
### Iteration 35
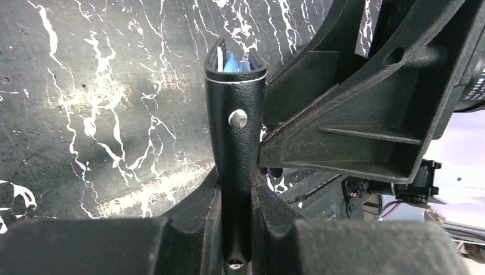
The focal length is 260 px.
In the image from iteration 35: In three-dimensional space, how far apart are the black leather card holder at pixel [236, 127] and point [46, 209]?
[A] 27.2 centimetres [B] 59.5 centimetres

A

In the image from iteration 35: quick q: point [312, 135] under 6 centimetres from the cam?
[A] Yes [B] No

B


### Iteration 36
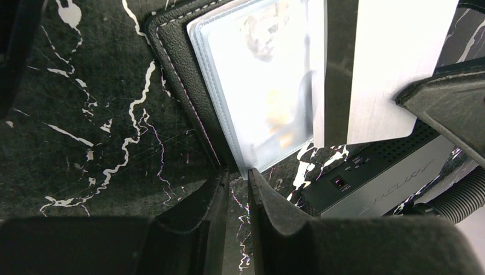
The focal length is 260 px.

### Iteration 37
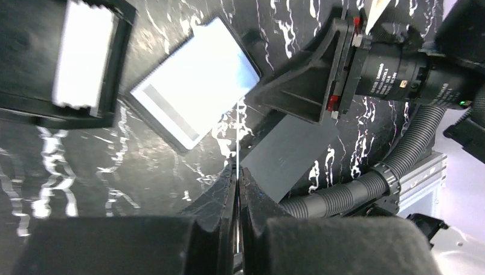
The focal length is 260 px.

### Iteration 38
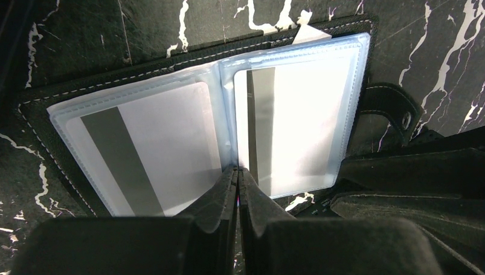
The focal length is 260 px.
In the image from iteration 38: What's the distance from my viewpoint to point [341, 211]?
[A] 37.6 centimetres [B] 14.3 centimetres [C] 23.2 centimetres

B

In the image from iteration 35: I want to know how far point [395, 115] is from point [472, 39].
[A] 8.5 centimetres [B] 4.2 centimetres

B


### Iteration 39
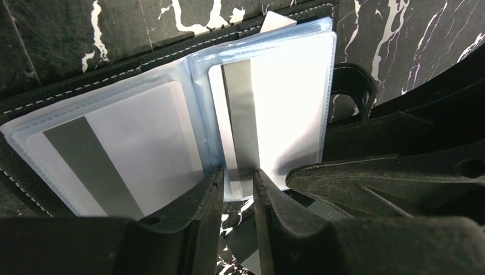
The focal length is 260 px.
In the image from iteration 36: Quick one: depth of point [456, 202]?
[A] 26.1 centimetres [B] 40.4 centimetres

B

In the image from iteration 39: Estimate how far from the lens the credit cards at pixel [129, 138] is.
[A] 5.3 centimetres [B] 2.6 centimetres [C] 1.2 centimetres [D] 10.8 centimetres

D

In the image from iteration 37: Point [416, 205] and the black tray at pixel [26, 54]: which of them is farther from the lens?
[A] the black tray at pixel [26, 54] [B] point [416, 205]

B

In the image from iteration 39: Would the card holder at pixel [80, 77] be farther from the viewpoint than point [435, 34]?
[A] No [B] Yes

A

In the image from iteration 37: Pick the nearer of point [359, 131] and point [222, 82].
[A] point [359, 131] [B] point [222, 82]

B

